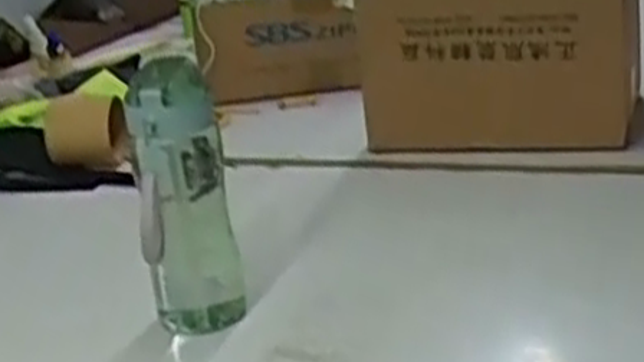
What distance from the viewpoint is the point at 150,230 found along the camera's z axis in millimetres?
796

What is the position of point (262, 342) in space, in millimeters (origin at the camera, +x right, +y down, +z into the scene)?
(-45, 124, 830)

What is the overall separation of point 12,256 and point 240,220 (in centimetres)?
33.2

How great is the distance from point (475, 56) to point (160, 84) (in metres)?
0.44

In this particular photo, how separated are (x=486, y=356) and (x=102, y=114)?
0.60m

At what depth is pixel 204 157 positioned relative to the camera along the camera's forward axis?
789 millimetres

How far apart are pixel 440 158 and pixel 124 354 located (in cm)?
44.9

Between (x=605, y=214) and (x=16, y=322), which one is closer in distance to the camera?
(x=16, y=322)

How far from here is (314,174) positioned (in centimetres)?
118.5

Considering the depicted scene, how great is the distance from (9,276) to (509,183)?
501 millimetres

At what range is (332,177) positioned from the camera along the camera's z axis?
1179 millimetres

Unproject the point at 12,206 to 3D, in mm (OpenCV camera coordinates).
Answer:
(-328, 27, 1170)

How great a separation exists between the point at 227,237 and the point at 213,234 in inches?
0.55

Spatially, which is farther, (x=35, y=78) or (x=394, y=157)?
(x=35, y=78)

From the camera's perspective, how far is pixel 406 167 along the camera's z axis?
116.3cm

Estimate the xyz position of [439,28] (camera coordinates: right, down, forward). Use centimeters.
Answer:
(11.7, -15.4, 107.1)

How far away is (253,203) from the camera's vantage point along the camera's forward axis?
1.25 meters

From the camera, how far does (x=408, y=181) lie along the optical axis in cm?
113.4

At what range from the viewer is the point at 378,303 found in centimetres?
106.4

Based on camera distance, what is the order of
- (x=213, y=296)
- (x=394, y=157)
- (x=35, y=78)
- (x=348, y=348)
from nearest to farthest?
(x=348, y=348) → (x=213, y=296) → (x=394, y=157) → (x=35, y=78)

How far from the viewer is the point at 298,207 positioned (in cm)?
122.0

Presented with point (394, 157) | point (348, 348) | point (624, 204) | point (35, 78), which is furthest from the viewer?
point (35, 78)

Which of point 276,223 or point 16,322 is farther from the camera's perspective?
point 276,223
